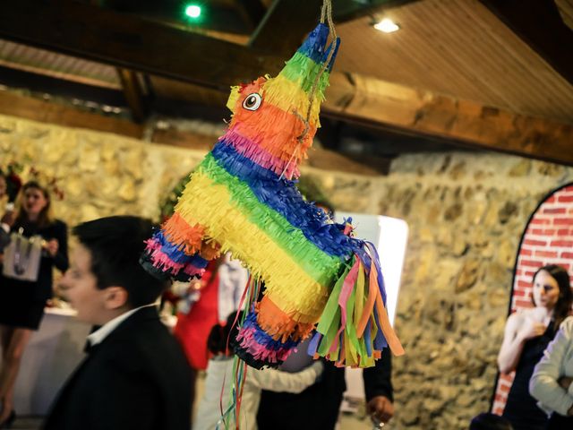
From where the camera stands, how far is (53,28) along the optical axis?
330 cm

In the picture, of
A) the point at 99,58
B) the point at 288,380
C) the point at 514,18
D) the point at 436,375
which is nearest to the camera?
the point at 288,380

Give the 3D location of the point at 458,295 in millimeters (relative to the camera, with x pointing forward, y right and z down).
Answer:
(4902, 1158, 539)

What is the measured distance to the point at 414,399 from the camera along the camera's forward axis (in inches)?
200

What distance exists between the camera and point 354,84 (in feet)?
11.7

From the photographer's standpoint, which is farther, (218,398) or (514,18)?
(514,18)

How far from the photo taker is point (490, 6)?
9.20ft

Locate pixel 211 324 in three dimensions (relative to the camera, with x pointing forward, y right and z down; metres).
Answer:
(3.88, -0.40, 0.58)

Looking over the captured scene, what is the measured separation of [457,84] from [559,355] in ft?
6.76

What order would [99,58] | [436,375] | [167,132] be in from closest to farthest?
[99,58] < [436,375] < [167,132]

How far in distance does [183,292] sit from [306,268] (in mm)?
3232

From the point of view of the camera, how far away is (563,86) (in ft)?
12.5

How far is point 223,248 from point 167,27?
238 centimetres

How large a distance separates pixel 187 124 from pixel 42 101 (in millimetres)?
1184

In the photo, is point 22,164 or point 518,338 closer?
point 518,338

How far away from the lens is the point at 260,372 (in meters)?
2.26

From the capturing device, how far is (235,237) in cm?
125

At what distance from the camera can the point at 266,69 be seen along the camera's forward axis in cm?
342

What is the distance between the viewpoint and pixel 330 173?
6.10 metres

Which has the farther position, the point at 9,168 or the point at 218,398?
the point at 9,168

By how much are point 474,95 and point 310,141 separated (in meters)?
3.45

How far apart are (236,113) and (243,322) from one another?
37cm

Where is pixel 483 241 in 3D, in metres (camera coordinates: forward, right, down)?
(4.79, 1.30, 0.17)
